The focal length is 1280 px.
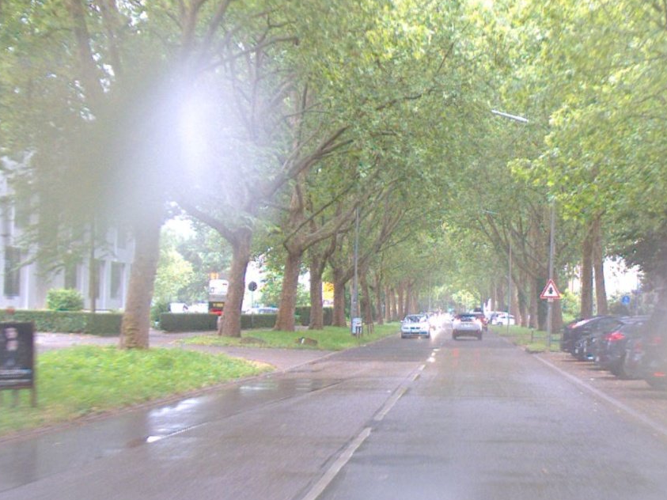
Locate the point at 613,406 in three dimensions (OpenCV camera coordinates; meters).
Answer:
(4.92, 2.63, 22.13)

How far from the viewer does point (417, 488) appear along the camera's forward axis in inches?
455

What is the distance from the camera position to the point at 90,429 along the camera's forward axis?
18394 millimetres

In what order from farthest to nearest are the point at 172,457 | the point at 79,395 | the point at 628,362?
1. the point at 628,362
2. the point at 79,395
3. the point at 172,457

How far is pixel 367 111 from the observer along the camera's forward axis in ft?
145

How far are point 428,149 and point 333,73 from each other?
34.1 ft

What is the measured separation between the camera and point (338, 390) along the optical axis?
27358mm

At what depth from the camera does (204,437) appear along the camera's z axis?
669 inches

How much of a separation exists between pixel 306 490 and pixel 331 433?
18.5 ft

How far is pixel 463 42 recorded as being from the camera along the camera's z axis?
142 feet

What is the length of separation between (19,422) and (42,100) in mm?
22869

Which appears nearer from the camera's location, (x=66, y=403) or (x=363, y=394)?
(x=66, y=403)

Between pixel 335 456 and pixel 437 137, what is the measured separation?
1334 inches

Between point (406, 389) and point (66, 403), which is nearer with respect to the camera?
point (66, 403)

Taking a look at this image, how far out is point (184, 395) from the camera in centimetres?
2468

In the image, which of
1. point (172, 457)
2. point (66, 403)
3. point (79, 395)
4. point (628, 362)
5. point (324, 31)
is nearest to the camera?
point (172, 457)

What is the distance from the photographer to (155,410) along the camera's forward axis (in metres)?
22.0

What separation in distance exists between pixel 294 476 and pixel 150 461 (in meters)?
2.27

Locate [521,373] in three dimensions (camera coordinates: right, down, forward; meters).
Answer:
(7.51, 4.70, 50.76)

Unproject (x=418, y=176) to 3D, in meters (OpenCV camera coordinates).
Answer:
(3.24, -2.66, 49.03)

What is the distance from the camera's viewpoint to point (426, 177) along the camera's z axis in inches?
1939

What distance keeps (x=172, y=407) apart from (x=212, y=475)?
34.0 feet
